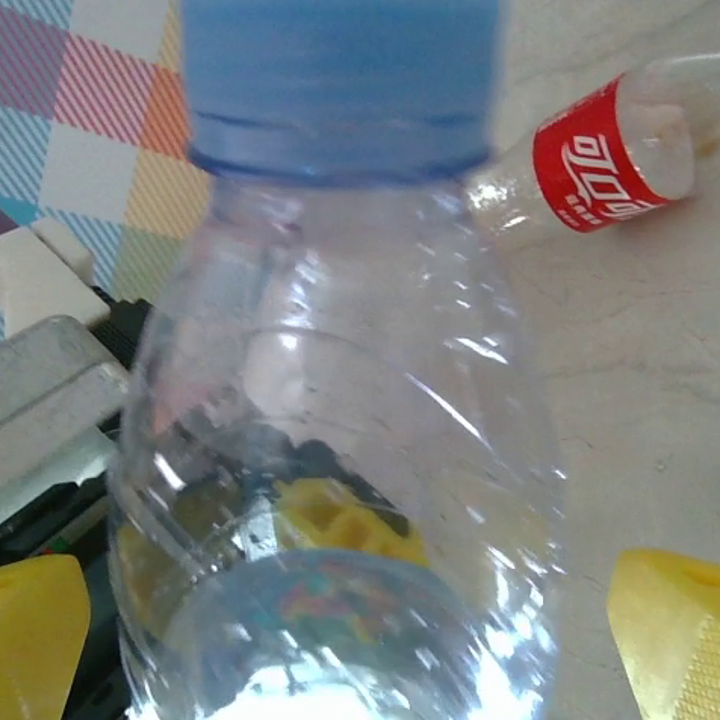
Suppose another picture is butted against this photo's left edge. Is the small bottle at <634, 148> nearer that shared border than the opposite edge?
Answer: no
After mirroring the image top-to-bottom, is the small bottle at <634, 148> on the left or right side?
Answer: right
